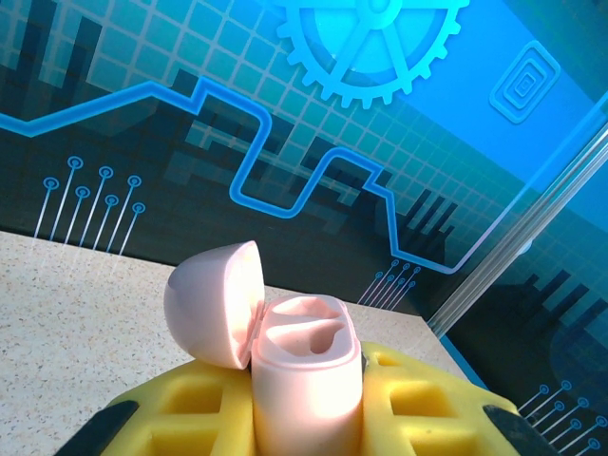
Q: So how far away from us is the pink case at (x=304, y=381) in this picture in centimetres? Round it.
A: Approx. 6 cm
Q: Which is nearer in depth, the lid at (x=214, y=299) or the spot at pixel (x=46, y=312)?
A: The lid at (x=214, y=299)
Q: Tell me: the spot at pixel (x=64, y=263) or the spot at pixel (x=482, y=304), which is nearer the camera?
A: The spot at pixel (x=64, y=263)
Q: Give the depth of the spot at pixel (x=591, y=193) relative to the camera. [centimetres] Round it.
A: Approx. 77 cm
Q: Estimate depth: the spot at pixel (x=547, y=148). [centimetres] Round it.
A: Approx. 76 cm
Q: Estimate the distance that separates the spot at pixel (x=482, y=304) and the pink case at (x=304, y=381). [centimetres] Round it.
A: Approx. 97 cm
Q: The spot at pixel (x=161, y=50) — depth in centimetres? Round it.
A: Approx. 44 cm
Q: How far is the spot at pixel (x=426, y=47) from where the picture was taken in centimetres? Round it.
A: Approx. 55 cm
